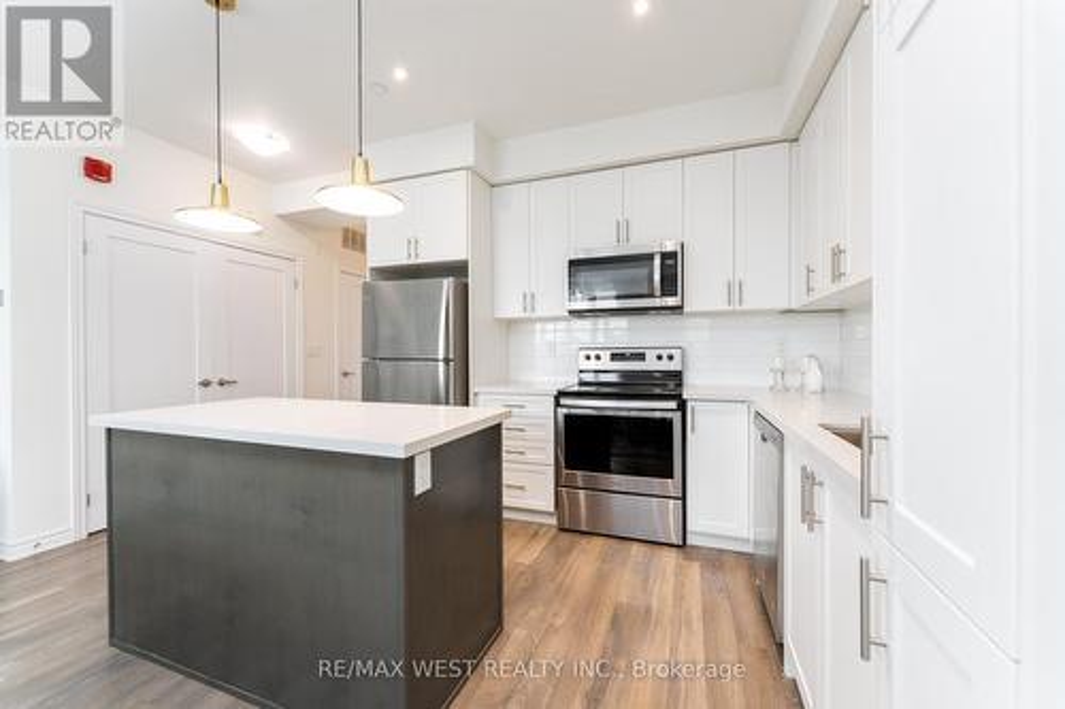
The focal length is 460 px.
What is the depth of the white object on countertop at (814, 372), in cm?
271.0
